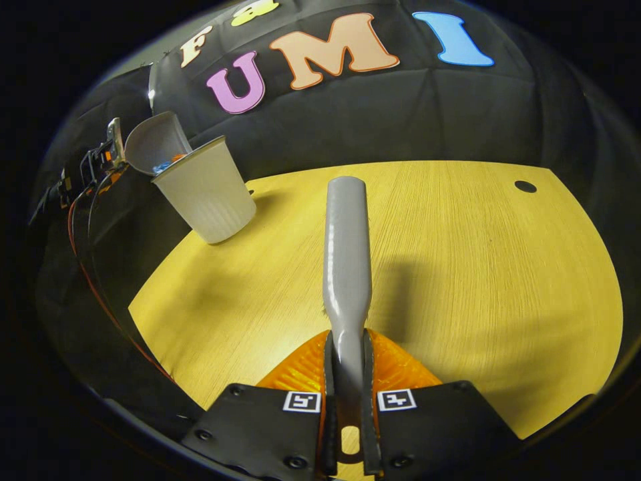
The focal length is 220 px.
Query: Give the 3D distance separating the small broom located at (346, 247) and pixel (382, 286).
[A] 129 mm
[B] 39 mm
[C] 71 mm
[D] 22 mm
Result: A
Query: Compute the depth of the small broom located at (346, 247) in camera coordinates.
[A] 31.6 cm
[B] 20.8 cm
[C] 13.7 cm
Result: C
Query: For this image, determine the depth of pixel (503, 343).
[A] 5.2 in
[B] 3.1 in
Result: A
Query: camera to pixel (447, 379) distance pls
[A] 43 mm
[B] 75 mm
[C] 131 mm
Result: C
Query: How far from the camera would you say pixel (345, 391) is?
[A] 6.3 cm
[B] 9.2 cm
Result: B
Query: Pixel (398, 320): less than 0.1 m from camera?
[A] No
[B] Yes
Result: A
